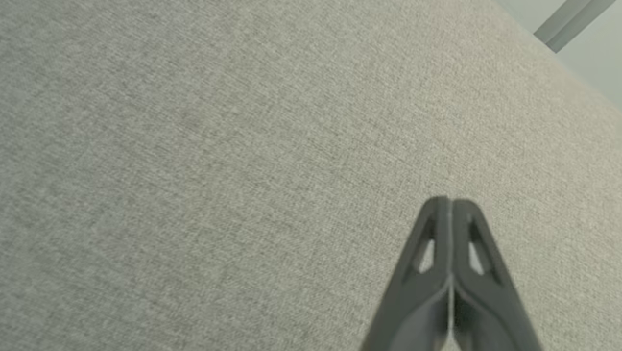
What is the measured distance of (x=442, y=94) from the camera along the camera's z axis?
0.268m

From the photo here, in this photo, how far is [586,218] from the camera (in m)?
0.267

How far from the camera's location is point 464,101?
27.4 cm

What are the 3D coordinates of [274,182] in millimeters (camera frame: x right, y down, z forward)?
(-13, 2, 193)

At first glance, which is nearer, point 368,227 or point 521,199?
point 368,227

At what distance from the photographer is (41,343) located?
5.73 inches

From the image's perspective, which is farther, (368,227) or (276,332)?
(368,227)

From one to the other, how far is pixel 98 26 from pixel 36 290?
3.99 inches

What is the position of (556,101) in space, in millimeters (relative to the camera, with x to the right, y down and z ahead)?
(192, -60, 338)

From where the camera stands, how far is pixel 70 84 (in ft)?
0.601

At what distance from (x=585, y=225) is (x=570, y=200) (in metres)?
0.018

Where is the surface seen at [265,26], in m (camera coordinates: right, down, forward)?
(-0.020, -0.071, 0.235)

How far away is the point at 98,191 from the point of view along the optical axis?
0.553ft

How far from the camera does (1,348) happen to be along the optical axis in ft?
0.467

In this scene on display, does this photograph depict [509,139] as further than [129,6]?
Yes

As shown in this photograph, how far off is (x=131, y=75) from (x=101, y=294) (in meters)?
0.082

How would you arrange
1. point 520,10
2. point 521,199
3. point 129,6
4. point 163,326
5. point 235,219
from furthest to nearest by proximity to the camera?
point 520,10 > point 521,199 > point 129,6 > point 235,219 > point 163,326

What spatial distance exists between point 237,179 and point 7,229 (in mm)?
69

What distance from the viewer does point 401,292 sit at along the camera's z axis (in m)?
0.073

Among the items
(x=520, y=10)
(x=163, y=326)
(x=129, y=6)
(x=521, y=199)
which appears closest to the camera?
(x=163, y=326)

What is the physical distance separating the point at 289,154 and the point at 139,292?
0.076m

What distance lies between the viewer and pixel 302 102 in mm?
219

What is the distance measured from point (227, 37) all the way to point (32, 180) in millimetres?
98
